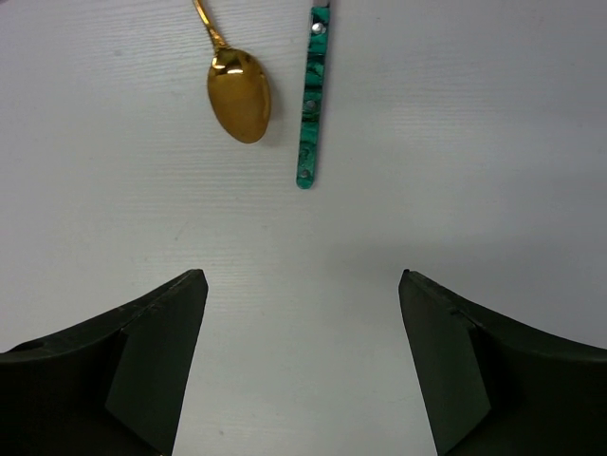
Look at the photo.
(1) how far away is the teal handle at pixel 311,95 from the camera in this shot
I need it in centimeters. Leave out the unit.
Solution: 24.3
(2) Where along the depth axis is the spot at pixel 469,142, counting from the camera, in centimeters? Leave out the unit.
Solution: 24.4
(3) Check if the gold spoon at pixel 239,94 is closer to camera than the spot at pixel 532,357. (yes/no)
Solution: no
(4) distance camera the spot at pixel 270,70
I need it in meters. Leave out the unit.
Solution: 0.251
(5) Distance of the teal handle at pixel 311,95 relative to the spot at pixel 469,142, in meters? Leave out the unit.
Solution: 0.108
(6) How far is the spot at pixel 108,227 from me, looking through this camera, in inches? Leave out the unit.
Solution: 12.1
